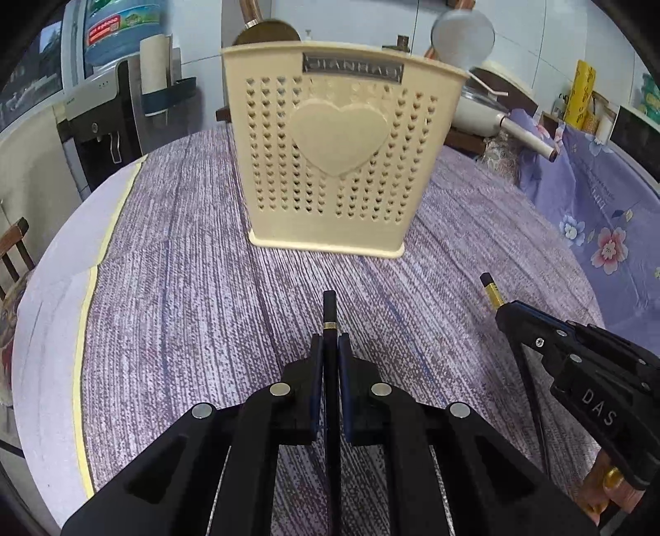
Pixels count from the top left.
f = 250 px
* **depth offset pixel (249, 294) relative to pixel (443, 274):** -1.1 inches
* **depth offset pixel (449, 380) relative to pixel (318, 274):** -1.9 inches
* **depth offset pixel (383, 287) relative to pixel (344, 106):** 2.7 inches
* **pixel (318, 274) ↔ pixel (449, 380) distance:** 4.7 inches
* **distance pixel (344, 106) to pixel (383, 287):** 5.0 inches
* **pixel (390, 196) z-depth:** 6.5 inches
